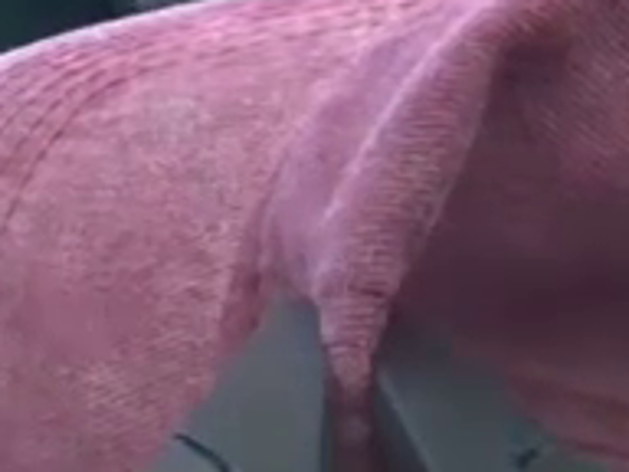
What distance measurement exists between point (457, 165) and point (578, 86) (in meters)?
0.017

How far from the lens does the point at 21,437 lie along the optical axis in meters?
0.116

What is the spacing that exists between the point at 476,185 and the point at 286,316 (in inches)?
0.98

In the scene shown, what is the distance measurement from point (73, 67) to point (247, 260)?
4.0 centimetres

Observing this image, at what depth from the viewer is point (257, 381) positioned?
3.32 inches

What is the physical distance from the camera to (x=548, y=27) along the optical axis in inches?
4.29

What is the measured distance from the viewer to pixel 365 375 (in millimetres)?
90

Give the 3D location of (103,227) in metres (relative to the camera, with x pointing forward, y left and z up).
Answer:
(0.124, 0.025, 0.001)

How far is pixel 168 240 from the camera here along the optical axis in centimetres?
12.2

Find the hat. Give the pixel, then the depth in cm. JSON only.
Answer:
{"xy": [571, 227], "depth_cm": 11.4}

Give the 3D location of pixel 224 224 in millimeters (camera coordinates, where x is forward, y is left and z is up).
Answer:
(122, 11, 1)

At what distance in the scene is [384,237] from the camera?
0.101m

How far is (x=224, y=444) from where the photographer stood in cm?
7.4

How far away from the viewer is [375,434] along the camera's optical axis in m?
0.086
